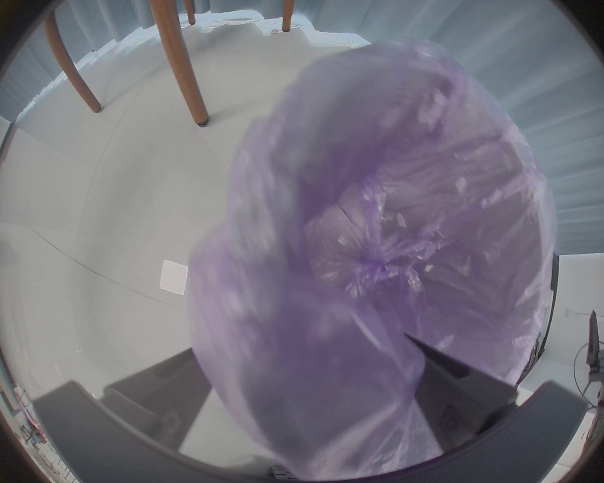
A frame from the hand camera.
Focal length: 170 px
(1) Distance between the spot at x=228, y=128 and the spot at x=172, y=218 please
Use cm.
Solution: 18 cm
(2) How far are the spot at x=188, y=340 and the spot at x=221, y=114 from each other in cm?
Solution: 41 cm
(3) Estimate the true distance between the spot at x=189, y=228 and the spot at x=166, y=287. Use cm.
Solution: 11 cm
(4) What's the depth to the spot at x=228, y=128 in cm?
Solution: 27 cm
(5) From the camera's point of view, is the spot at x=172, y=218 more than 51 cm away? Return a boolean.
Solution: false
